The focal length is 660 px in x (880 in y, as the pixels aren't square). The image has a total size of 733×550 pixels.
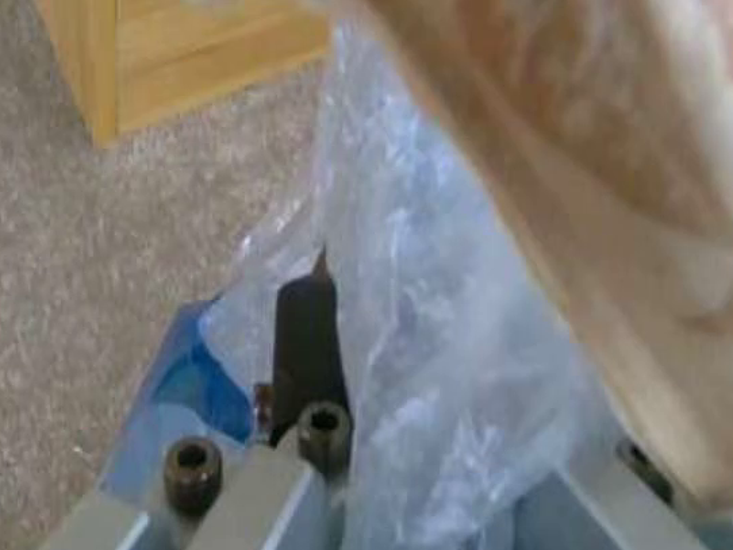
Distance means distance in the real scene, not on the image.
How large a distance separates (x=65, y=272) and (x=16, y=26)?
159 mm

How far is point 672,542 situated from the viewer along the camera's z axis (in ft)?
0.255

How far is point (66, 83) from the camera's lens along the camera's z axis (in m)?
0.422

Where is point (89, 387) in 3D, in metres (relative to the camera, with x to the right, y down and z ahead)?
(-0.148, 0.045, 0.339)

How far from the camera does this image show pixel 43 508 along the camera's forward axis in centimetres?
30.6

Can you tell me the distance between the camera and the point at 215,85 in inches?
17.24

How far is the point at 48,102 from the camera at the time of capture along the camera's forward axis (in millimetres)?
411

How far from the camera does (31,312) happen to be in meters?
0.347

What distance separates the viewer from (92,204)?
387 mm

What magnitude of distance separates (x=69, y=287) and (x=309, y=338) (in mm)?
291

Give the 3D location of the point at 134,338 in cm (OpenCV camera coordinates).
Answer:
(-13.0, 2.7, 35.8)

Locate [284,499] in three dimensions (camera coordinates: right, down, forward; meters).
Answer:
(-0.010, 0.021, 0.081)

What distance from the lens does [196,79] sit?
16.72 inches

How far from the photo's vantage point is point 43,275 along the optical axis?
35.8 cm

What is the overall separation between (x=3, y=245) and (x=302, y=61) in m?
0.227
